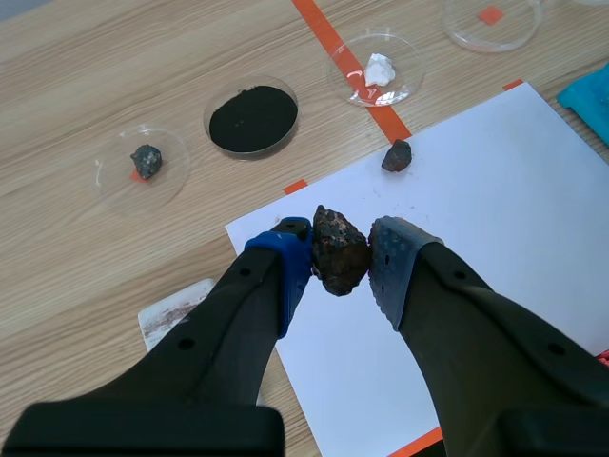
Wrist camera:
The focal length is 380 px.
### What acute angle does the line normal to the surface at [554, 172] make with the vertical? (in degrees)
0

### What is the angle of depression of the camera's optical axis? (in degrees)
66

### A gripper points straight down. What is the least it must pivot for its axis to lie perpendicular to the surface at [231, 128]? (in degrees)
2

